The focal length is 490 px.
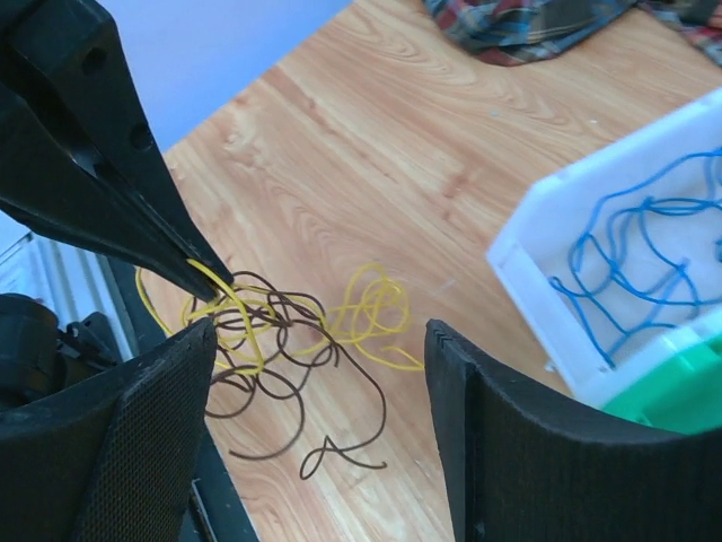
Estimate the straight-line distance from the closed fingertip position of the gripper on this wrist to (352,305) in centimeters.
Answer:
24.1

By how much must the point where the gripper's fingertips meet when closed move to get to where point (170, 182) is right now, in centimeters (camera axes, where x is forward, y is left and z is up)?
(1.5, 5.3, 4.9)

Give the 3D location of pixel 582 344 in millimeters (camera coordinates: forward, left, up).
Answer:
(275, -124, -41)

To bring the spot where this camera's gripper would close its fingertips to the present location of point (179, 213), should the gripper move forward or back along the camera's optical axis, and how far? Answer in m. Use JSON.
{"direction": "forward", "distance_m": 0.022}

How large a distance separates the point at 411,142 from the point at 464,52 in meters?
0.120

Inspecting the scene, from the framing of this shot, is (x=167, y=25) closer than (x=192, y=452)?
No

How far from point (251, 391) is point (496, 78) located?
356 millimetres

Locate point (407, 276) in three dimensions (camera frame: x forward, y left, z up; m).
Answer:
(0.386, -0.037, -0.004)

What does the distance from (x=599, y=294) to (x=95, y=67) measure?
31.3cm

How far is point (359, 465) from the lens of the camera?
1.073ft

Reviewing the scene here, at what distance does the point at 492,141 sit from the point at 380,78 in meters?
0.159

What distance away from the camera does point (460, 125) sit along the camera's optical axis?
0.442m

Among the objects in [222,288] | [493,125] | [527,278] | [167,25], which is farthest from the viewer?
[167,25]

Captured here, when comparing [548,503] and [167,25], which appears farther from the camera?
[167,25]

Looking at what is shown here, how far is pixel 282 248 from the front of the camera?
445mm

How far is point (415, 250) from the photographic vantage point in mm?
395

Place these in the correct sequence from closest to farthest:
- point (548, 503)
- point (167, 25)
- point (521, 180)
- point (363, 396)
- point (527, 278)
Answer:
point (548, 503), point (527, 278), point (363, 396), point (521, 180), point (167, 25)

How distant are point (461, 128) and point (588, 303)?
0.199 metres

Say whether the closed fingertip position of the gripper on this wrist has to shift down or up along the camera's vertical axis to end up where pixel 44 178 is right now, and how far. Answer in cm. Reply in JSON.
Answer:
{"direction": "up", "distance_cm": 4.3}

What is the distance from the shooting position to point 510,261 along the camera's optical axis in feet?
1.045

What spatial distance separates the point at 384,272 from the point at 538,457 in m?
0.330

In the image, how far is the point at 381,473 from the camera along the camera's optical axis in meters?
0.320

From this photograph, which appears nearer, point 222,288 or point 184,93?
point 222,288

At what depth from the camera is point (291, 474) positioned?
0.339 meters

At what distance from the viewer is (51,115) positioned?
4.90 inches

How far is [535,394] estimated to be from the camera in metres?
0.091

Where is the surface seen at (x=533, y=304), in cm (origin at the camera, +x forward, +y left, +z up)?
(30.3, -10.6, -2.0)
